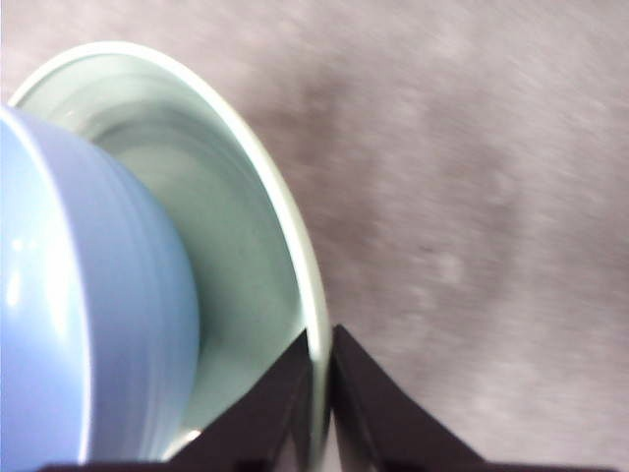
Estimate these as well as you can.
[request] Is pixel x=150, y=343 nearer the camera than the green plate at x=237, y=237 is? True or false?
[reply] true
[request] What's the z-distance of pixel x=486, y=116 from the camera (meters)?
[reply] 0.216 m.
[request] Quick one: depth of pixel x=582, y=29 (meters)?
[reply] Its depth is about 0.206 m.
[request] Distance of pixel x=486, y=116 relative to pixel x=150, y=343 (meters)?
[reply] About 0.183 m, straight-line.
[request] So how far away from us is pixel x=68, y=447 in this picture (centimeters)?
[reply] That's 14.5 cm.
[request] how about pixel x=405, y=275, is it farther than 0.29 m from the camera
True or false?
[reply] false
